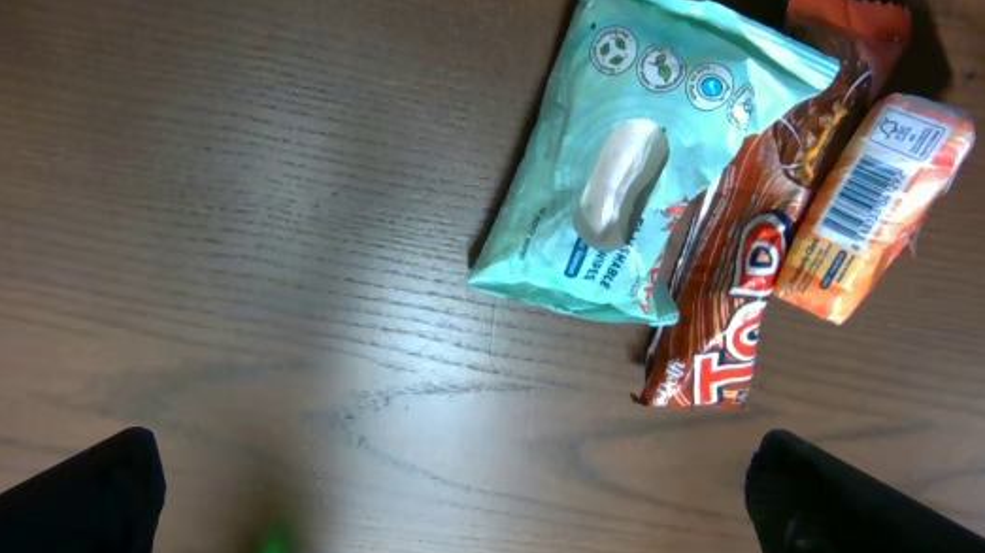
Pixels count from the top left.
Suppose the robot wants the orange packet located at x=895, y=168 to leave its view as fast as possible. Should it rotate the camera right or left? left
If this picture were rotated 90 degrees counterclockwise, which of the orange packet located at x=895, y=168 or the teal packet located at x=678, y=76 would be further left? the teal packet
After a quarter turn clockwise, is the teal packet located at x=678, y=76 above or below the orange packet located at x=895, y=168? above
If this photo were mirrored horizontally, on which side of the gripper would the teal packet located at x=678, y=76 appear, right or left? left
